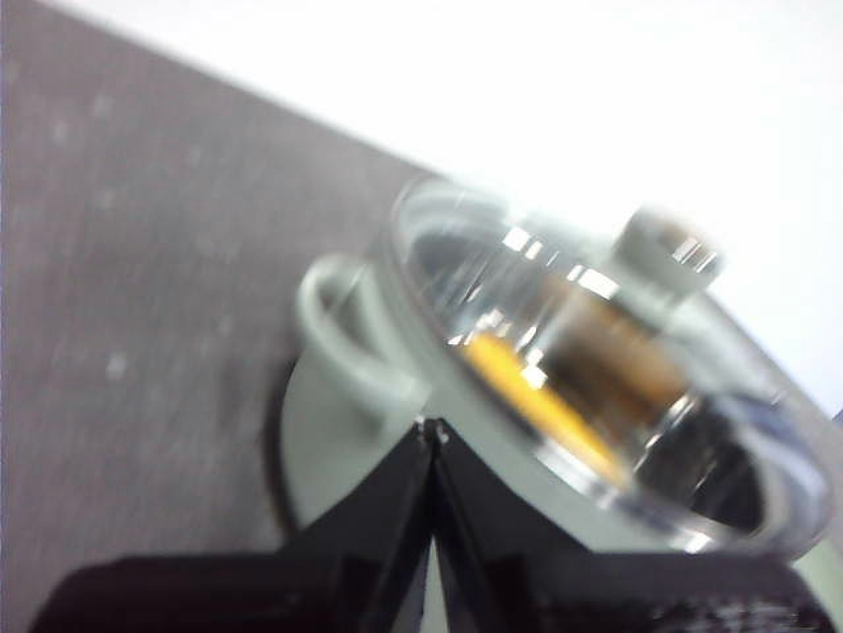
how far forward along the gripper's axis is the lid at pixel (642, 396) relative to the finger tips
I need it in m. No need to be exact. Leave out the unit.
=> 0.20
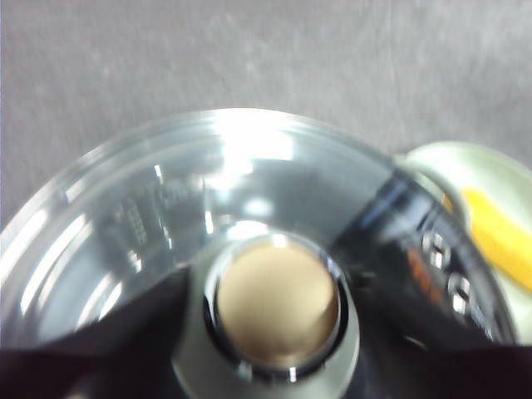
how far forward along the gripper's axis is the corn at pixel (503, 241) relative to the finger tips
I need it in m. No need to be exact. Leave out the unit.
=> 0.19
